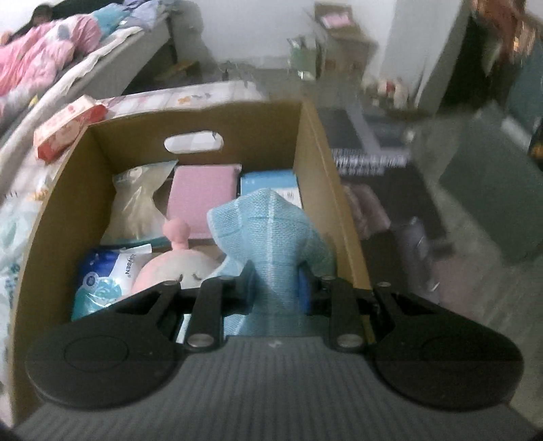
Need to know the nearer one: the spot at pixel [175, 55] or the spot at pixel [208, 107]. The spot at pixel [208, 107].
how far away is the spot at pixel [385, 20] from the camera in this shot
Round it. 0.99 m.
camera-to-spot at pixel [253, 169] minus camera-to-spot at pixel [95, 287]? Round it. 0.14 m.
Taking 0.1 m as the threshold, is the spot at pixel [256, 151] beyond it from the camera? Yes.
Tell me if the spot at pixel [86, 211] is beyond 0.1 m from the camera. Yes.
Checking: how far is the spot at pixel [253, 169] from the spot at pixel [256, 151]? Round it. 0.03 m.
